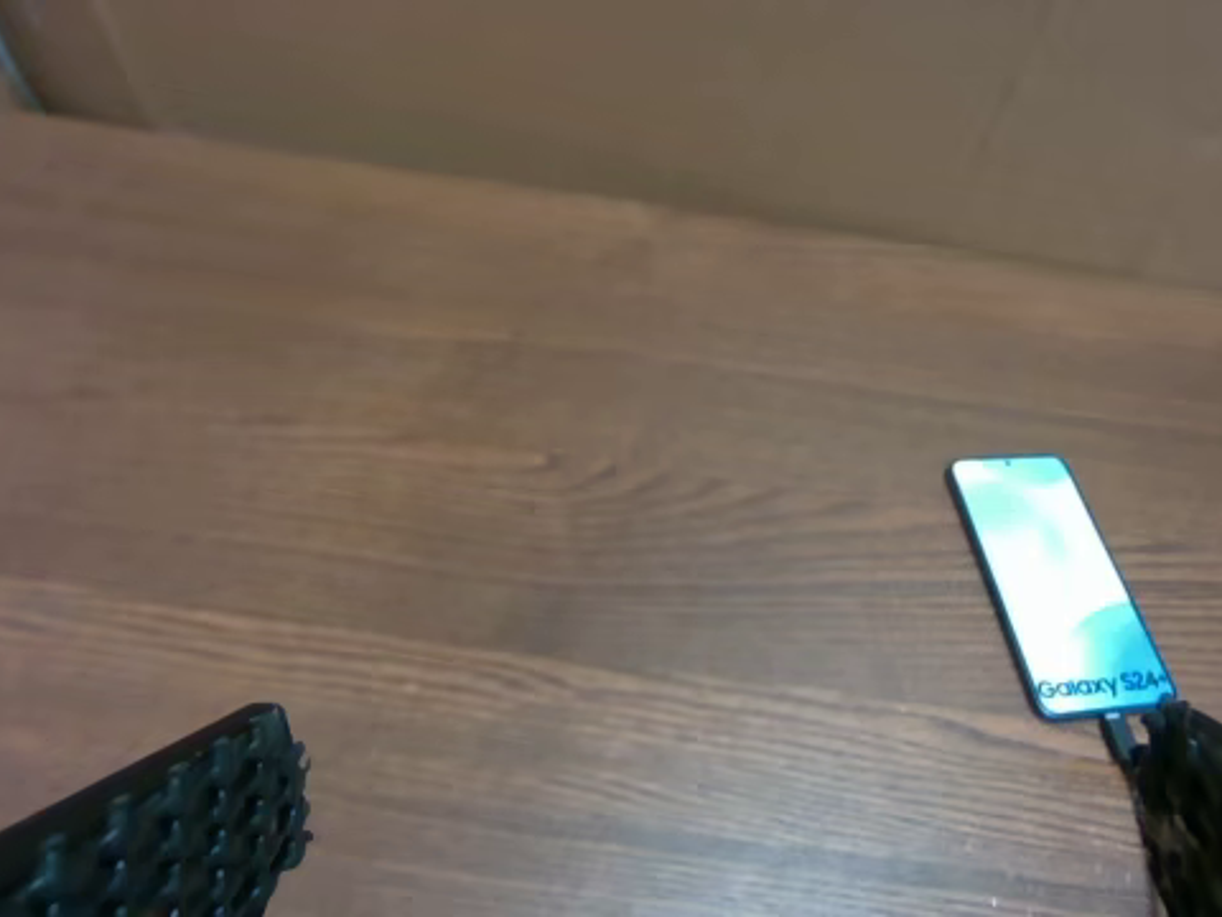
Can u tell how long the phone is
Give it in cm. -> 15.4 cm.
